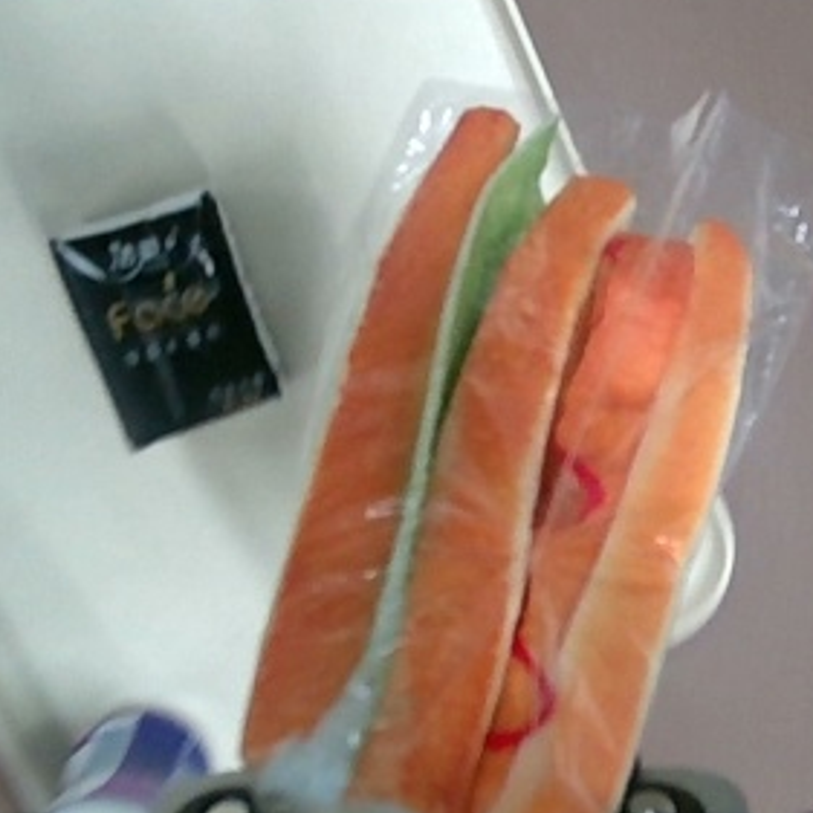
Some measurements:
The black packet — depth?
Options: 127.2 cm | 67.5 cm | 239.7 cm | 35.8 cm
35.8 cm
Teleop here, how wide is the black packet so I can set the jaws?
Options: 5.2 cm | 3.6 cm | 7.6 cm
5.2 cm
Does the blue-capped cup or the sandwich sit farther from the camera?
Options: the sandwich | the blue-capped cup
the blue-capped cup
